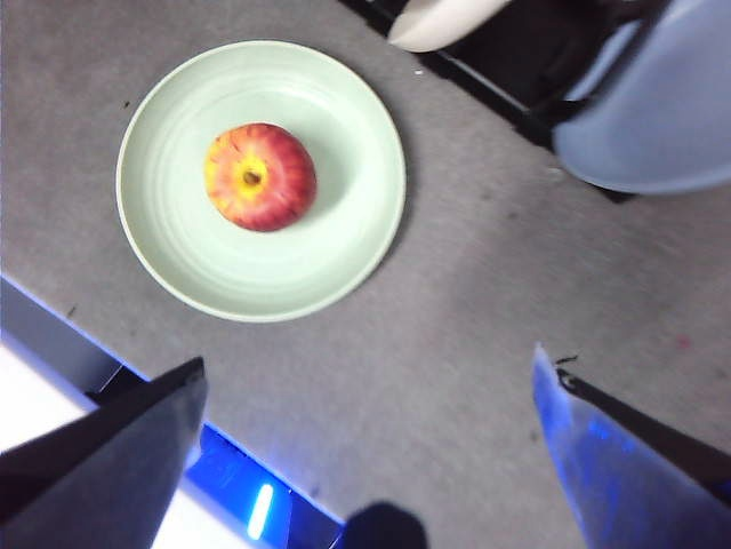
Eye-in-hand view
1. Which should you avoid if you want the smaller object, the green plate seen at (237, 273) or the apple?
the green plate
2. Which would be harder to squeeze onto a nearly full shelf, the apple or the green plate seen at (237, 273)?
the green plate
